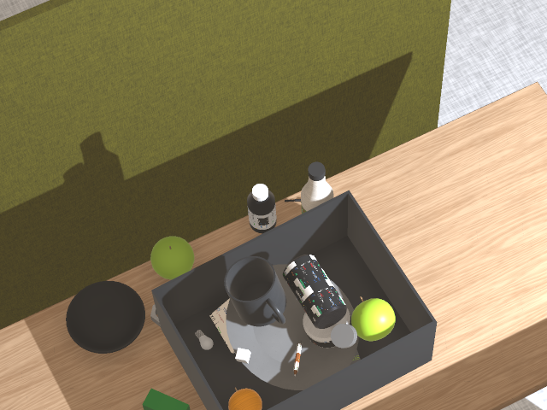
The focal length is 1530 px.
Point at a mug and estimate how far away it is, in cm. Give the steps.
Location: (255, 291)
Endpoints: (240, 258), (269, 323)
Size in pixels = √((269 - 240)² + (323 - 258)²) = 71 px
Actual size ≈ 12.4 cm
Distance = focal length · actual size / size in pixels = 1530 · 12.4 / 71 = 267.2 cm
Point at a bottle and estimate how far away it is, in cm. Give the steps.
Location: (261, 208)
Endpoints: (247, 209), (276, 206)
Size in pixels = √((276 - 247)² + (209 - 206)²) = 29 px
Actual size ≈ 5.2 cm
Distance = focal length · actual size / size in pixels = 1530 · 5.2 / 29 = 274.3 cm
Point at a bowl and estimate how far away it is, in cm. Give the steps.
Location: (105, 317)
Endpoints: (66, 317), (144, 317)
Size in pixels = 144 - 66 = 78 px
Actual size ≈ 14.5 cm
Distance = focal length · actual size / size in pixels = 1530 · 14.5 / 78 = 284.4 cm
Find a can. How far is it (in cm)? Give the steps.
Location: (314, 291)
Endpoints: (294, 259), (334, 323)
Size in pixels = √((334 - 294)² + (323 - 259)²) = 75 px
Actual size ≈ 13.3 cm
Distance = focal length · actual size / size in pixels = 1530 · 13.3 / 75 = 271.3 cm
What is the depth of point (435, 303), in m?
2.84
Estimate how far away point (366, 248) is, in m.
2.83
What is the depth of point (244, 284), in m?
2.72
